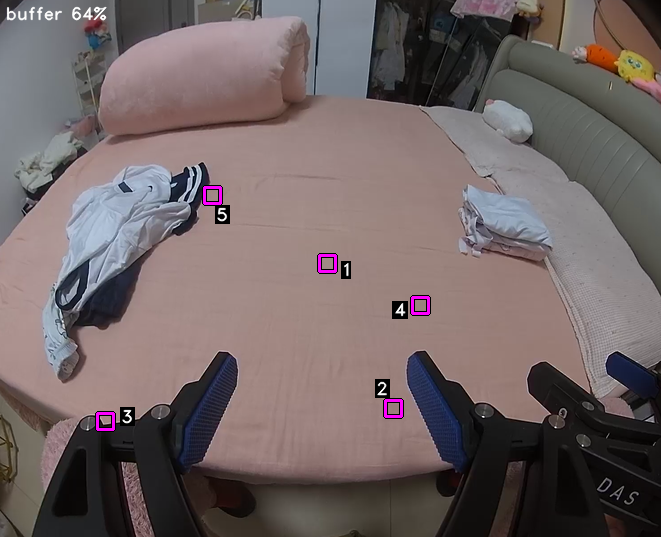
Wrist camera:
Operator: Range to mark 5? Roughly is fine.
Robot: 521 millimetres.
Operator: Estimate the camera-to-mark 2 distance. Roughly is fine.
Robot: 272 millimetres.
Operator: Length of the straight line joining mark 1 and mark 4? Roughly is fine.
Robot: 150 millimetres.
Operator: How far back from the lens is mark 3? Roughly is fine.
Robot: 212 millimetres.
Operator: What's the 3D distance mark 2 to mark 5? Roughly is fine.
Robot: 509 millimetres.
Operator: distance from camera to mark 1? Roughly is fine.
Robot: 412 millimetres.
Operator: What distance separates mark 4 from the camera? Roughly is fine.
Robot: 371 millimetres.
